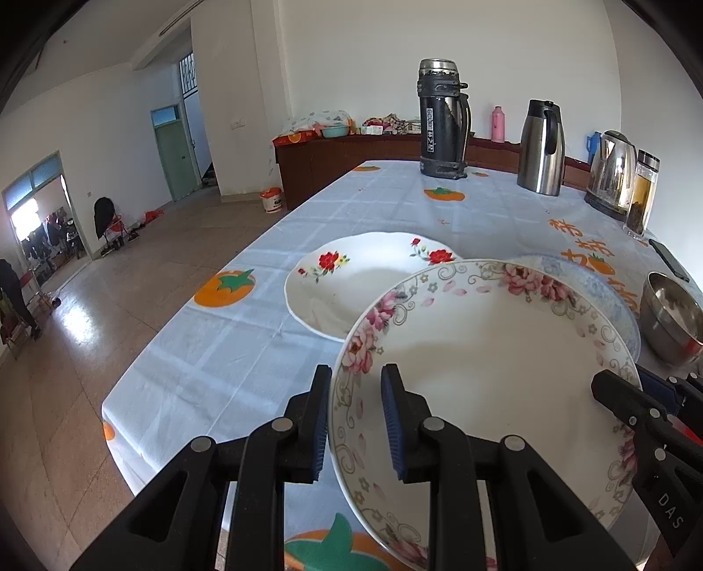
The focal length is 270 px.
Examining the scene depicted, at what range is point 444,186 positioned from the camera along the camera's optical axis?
21.87 inches

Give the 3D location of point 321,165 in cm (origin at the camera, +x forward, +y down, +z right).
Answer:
(238.8, -133.7, -32.3)

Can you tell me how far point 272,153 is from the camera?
2877mm

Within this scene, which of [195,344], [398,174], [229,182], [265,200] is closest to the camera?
[195,344]

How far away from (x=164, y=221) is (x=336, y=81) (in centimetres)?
351.2

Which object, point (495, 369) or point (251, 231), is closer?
point (495, 369)

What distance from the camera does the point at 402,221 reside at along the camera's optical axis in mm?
408

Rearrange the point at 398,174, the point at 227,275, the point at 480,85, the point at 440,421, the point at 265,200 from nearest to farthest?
the point at 440,421 < the point at 227,275 < the point at 398,174 < the point at 480,85 < the point at 265,200

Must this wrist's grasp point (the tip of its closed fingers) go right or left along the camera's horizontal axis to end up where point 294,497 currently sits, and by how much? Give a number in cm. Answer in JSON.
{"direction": "left", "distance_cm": 3.7}

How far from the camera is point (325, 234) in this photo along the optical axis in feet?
1.30

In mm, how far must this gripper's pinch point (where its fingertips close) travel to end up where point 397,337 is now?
33

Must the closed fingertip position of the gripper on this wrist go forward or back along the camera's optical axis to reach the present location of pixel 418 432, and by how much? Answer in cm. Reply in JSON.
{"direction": "back", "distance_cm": 5.7}

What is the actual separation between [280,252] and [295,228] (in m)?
0.08

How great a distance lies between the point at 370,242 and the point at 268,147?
10.906 feet

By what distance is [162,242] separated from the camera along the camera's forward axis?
280.9cm

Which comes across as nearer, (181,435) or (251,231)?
(181,435)

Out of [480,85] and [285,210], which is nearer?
[480,85]

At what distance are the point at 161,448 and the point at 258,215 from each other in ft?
10.23

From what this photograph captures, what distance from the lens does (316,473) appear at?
67 mm

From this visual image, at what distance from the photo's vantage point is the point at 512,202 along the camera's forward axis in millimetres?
473

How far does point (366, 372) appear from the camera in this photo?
0.425ft

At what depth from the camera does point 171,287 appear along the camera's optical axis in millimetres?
1923

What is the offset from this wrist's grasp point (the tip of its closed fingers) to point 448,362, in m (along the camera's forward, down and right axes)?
(0.016, 0.000, 0.054)

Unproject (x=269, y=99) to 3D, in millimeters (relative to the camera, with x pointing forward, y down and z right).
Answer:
(2401, -2402, -1001)

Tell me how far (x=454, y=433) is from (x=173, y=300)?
2223 millimetres

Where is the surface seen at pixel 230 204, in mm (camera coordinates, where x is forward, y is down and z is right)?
(3455, -1424, -1810)

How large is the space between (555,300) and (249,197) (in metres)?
3.92
